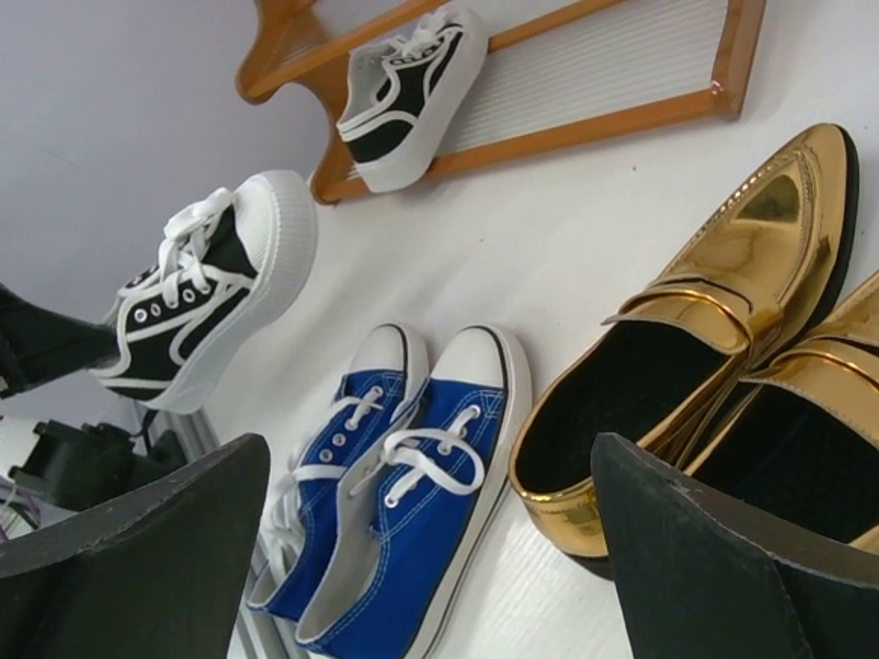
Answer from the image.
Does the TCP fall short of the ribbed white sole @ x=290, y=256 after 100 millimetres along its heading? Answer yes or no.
yes
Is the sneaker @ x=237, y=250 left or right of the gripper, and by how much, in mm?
left 134 millimetres
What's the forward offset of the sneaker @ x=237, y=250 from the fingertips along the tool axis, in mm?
237 millimetres
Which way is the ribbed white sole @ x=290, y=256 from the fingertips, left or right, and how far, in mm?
left 99 millimetres
